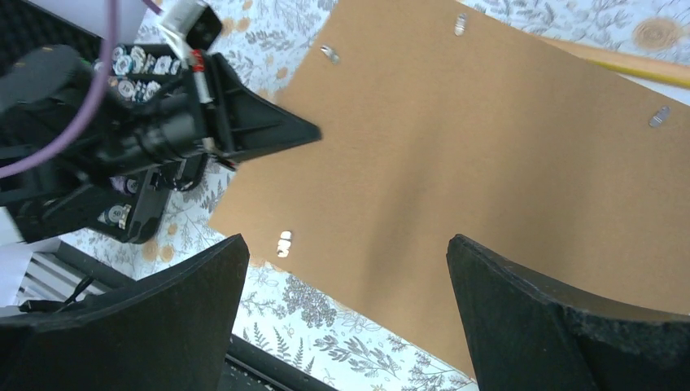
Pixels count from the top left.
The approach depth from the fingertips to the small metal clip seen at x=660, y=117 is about 17 centimeters.
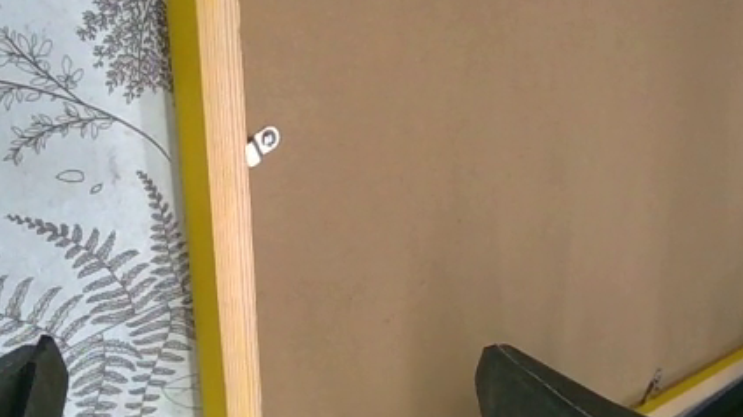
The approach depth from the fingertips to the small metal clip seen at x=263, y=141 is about 12 centimeters.
